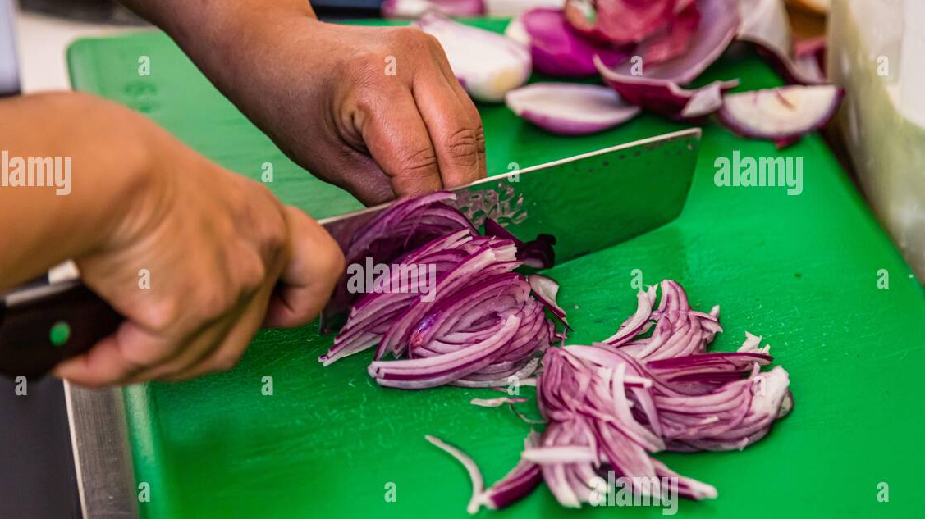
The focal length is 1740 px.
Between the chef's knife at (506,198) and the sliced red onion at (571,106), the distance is 125 millimeters.
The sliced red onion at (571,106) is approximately 33 millimeters in width.
